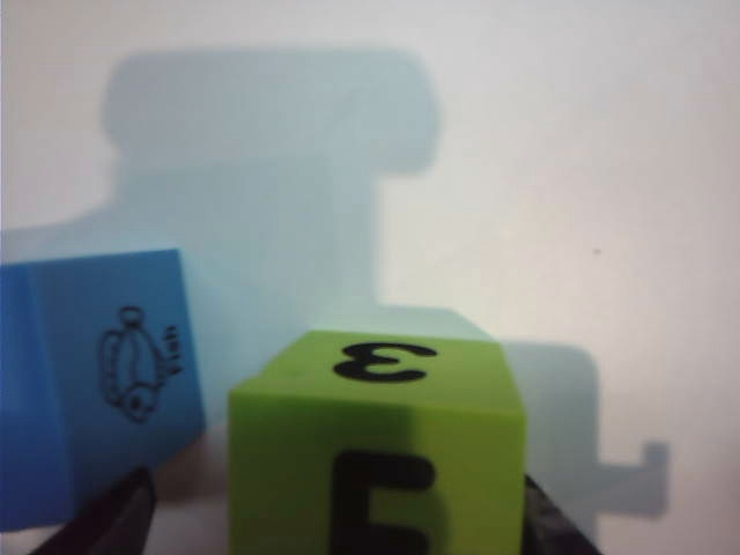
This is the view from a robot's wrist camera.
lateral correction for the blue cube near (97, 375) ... left
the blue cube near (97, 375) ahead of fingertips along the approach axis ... 0.6 in
